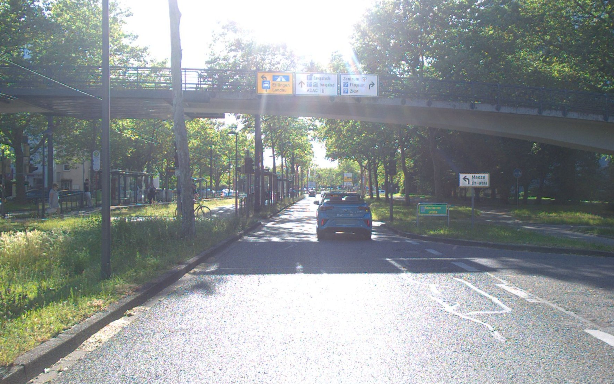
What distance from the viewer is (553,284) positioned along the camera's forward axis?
29.7ft

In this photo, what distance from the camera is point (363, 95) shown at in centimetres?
2586

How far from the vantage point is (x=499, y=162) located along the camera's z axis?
5335cm

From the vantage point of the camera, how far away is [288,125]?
52.5m

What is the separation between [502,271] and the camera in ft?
34.4

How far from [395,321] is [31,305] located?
13.6 ft

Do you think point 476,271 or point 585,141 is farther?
point 585,141

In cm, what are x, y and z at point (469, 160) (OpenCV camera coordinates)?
(1787, -329, 6170)

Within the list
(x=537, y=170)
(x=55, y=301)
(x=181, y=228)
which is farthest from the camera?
(x=537, y=170)

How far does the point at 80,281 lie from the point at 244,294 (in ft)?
7.78

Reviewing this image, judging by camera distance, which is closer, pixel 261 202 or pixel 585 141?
pixel 585 141

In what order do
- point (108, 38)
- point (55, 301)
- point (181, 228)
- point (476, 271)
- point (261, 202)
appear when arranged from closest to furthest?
point (55, 301) → point (108, 38) → point (476, 271) → point (181, 228) → point (261, 202)

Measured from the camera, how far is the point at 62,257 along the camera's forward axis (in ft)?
34.9

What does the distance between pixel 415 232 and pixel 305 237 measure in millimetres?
3750

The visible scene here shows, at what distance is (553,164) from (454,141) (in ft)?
30.9

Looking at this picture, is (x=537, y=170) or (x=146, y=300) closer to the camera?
(x=146, y=300)

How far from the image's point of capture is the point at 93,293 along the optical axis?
7328 millimetres

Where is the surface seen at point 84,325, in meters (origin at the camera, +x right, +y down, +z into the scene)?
(-2.26, 1.29, 5.77)

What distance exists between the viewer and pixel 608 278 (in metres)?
9.58

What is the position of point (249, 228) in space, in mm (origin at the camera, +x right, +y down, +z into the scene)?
(-2092, 1272, 20382)

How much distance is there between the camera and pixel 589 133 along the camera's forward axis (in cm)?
2835

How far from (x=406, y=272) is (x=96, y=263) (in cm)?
566

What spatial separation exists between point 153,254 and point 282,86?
15.0 meters
